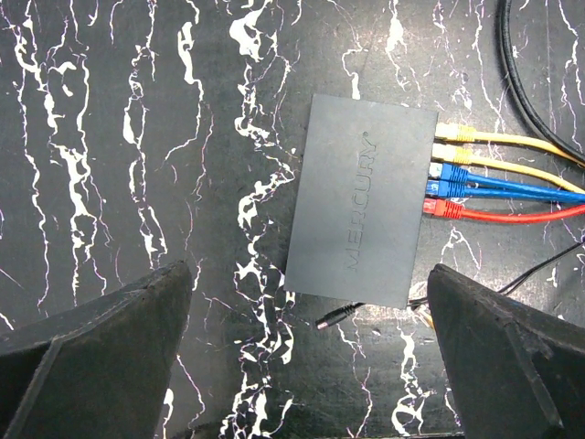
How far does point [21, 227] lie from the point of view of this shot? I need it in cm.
The camera is 36.4 centimeters from point [21, 227].
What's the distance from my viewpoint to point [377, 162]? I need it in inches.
It's roughly 12.1 inches from the lens.
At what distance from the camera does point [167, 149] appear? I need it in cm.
Roughly 34.8 centimeters.
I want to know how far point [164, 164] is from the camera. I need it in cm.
It's roughly 34.9 centimeters from the lens.
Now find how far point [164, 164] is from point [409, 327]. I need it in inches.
I'd say 10.0 inches.
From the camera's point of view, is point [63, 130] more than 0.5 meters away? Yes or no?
No.
